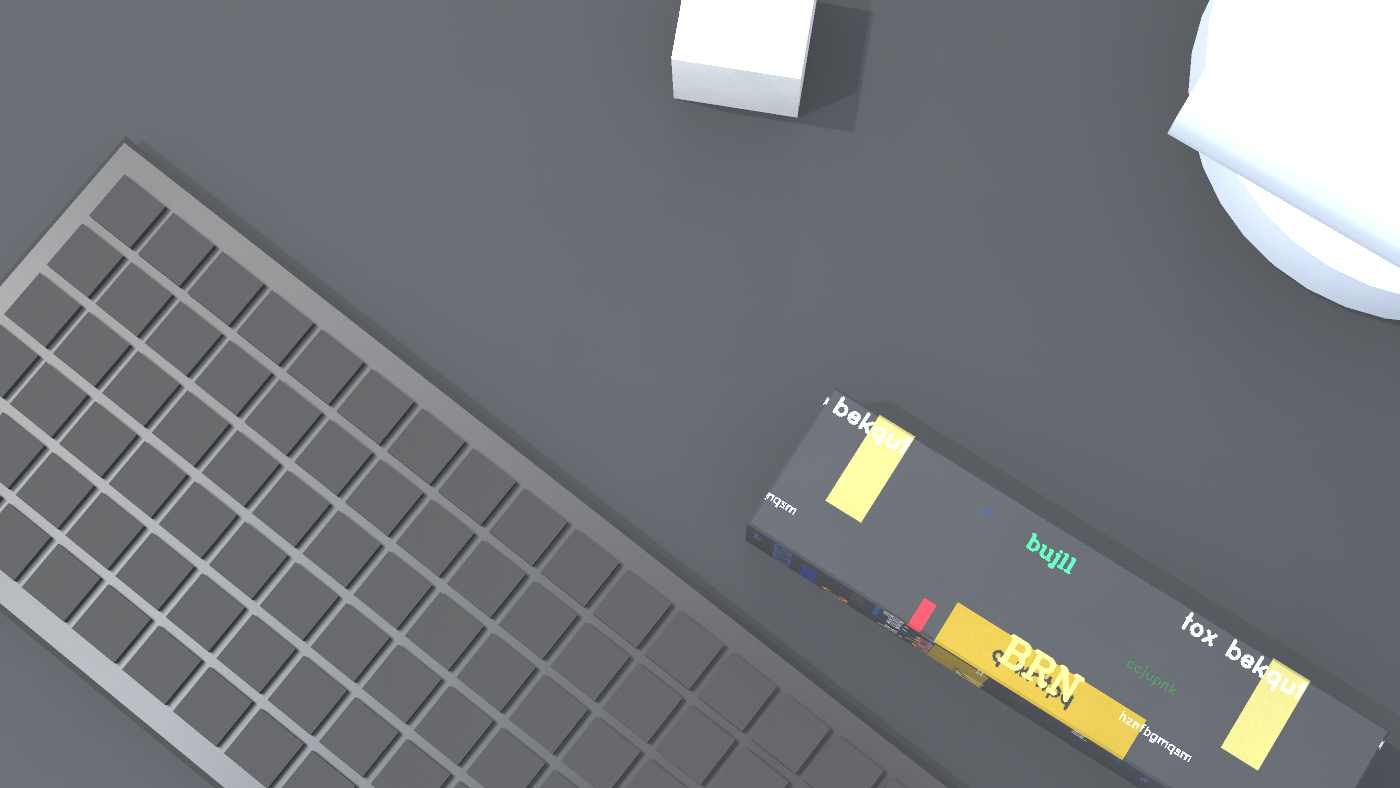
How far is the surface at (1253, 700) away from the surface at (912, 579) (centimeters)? 10
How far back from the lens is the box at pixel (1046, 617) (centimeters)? 68
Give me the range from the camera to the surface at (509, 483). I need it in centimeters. 71
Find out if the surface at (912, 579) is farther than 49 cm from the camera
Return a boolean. true
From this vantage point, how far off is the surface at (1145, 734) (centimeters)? 67
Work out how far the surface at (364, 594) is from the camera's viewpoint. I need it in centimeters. 70
